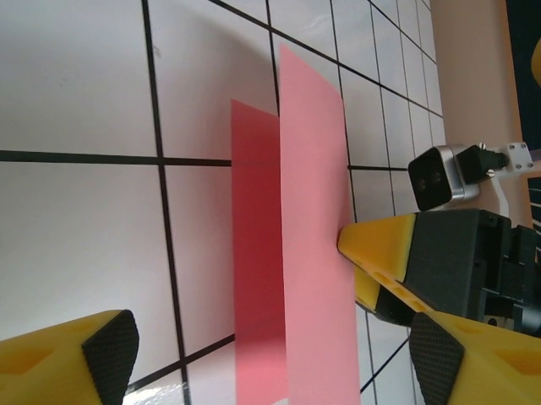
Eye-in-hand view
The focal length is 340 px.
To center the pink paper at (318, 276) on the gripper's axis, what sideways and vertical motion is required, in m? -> Right by 0.023 m / down by 0.036 m
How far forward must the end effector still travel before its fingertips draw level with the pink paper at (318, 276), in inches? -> About 2.7 in
